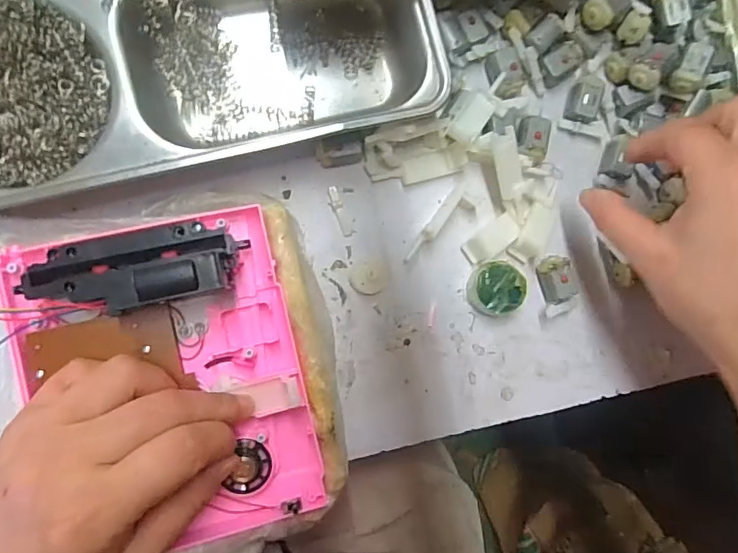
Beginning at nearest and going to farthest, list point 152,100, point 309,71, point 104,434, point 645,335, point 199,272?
point 104,434 < point 199,272 < point 152,100 < point 309,71 < point 645,335

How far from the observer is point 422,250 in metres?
0.317

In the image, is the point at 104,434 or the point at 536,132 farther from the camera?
the point at 536,132

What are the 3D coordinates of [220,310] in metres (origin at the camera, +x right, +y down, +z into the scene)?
(-0.080, 0.018, 0.269)

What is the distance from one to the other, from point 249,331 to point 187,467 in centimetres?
8.4

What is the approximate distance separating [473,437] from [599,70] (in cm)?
82.8

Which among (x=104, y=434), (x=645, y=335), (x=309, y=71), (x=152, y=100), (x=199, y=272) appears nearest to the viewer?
(x=104, y=434)

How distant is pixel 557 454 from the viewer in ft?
3.164

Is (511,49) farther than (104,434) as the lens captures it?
Yes

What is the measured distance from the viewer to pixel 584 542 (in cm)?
63.1

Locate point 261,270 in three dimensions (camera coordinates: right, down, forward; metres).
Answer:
(-0.059, -0.003, 0.273)

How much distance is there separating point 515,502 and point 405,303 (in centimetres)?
84.8

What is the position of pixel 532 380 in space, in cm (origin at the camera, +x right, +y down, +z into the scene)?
(10.6, 6.7, 32.4)

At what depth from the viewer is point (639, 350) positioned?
33.5 centimetres

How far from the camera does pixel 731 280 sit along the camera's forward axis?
0.222 meters

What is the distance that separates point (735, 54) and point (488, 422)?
0.971ft

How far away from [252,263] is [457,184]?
0.141 meters

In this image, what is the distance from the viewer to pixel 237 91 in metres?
0.295

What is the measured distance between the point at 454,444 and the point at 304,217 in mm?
829

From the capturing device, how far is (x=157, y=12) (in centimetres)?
26.7

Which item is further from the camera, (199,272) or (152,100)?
(152,100)

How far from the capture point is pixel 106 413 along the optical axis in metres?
0.210

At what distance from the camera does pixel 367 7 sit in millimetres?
306
